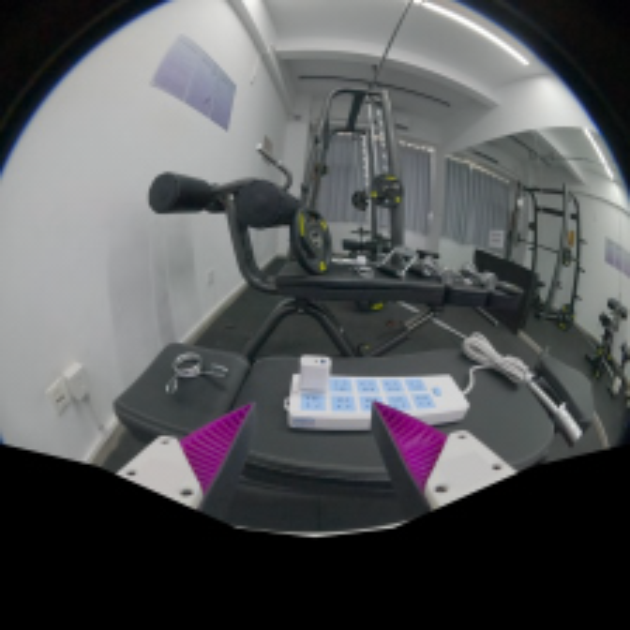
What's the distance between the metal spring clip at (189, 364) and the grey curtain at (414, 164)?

Approx. 497.5 centimetres.

